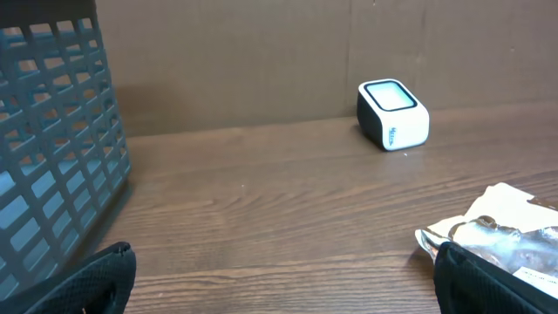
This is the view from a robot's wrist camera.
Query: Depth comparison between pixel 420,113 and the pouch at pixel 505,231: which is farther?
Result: pixel 420,113
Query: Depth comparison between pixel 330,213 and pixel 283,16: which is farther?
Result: pixel 283,16
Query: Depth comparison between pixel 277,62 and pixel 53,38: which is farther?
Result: pixel 277,62
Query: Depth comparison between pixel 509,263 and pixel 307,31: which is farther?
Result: pixel 307,31
